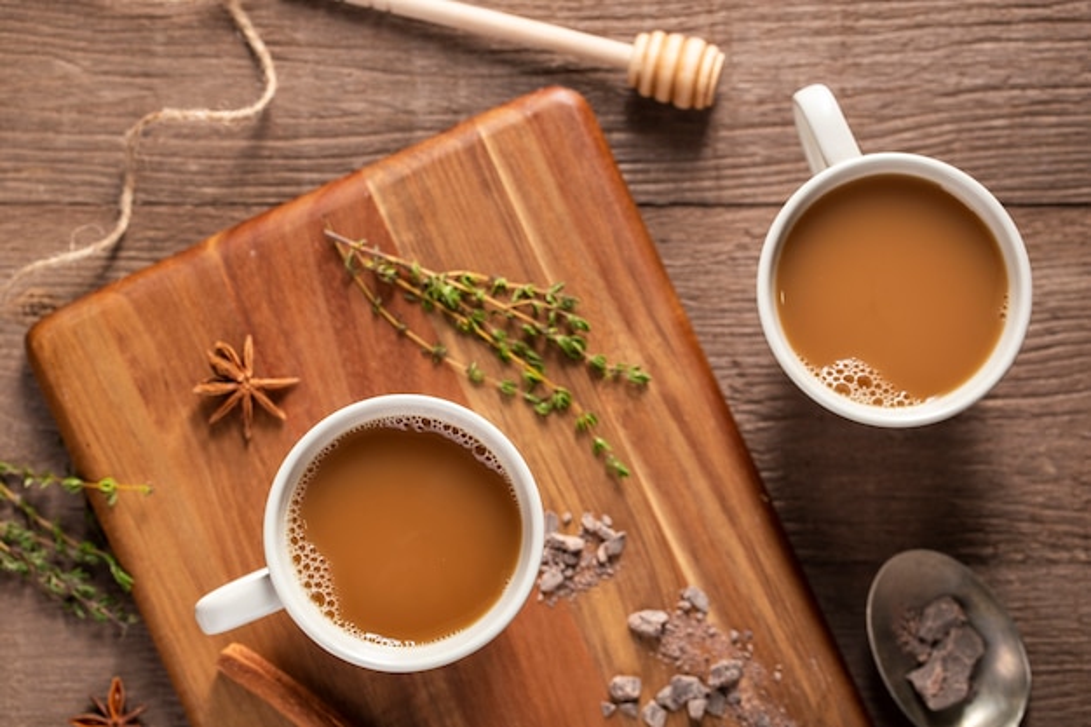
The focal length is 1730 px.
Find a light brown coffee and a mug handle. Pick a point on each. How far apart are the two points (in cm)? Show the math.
Light brown coffee: at (405, 530), depth ≈ 52.3 cm
Mug handle: at (823, 128), depth ≈ 53.3 cm
Difference in the image plane ≈ 17.7 cm
Depth difference = 53.3 - 52.3 = 1.0 cm
Straight-line distance = √(difference in the image plane² + depth difference²) = √(17.7² + 1.0²) = 17.7 cm
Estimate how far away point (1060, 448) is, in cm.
59.7
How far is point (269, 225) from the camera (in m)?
0.564
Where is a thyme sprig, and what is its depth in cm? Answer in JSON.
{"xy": [497, 328], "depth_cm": 56.7}
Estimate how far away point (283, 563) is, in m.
0.513
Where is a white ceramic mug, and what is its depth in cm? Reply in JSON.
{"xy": [300, 604], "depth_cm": 51.2}
